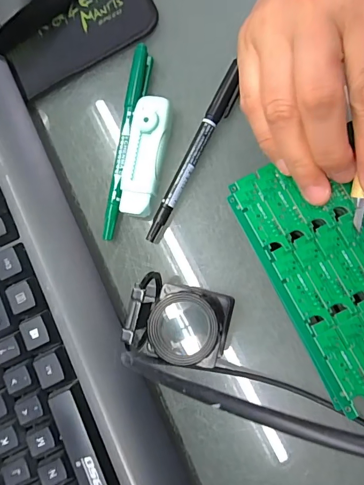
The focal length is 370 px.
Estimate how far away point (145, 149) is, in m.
0.247
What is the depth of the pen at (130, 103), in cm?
26.2
